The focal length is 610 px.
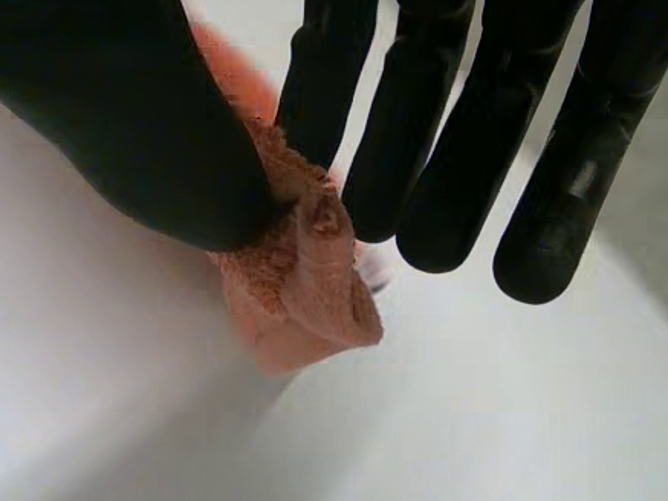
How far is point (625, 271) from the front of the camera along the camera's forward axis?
71.7 centimetres

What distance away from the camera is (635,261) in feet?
2.329

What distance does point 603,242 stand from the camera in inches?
28.39

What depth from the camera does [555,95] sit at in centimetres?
69.3

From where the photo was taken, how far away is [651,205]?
0.679m

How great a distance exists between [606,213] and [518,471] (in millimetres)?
386

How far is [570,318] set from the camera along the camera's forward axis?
0.601 meters

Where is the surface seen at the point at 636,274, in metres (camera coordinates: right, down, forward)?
(0.364, 0.029, 0.713)

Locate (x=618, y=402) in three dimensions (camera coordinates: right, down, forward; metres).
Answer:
(0.272, 0.146, 0.561)

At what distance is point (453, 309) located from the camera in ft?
1.697

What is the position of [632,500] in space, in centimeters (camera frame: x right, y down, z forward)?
(25.4, 21.3, 49.3)

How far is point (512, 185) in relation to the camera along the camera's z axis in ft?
2.280

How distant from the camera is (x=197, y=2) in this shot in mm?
583
